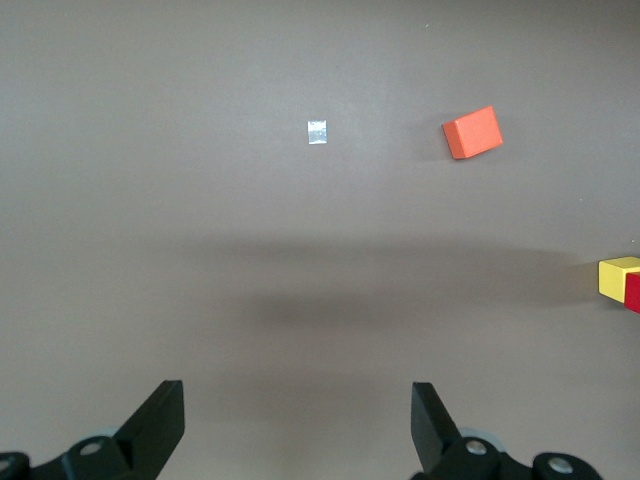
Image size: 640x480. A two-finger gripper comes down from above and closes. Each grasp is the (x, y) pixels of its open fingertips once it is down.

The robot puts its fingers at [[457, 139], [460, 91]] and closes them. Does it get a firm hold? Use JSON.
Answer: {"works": false, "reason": "finger_hits_object"}

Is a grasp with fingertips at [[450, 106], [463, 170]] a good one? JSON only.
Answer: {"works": true}

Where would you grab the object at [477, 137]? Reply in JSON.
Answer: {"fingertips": [[453, 110], [478, 159]]}

